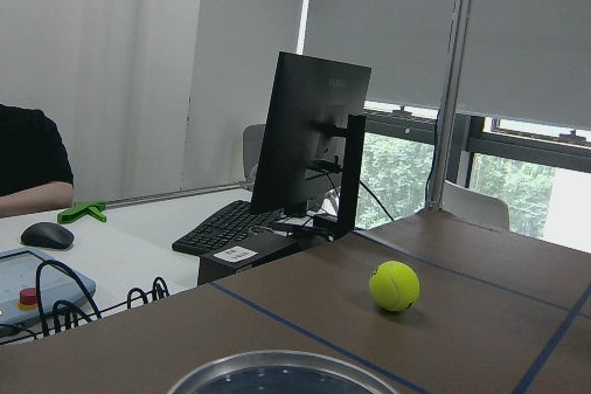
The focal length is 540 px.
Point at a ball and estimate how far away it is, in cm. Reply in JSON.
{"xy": [393, 283], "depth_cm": 74.0}
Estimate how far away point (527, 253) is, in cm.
110.4
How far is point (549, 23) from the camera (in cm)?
228.4
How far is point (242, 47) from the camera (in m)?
2.64
